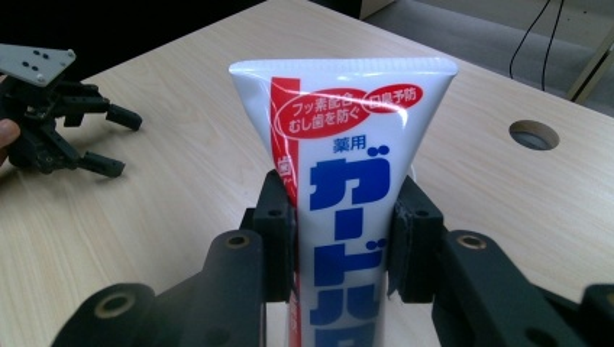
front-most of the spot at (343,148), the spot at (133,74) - The spot at (343,148)
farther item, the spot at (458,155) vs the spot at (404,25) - The spot at (404,25)
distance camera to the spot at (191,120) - 42.1 centimetres
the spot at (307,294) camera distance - 9.2 centimetres
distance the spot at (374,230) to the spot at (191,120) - 38.6 centimetres
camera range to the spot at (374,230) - 8.6 centimetres
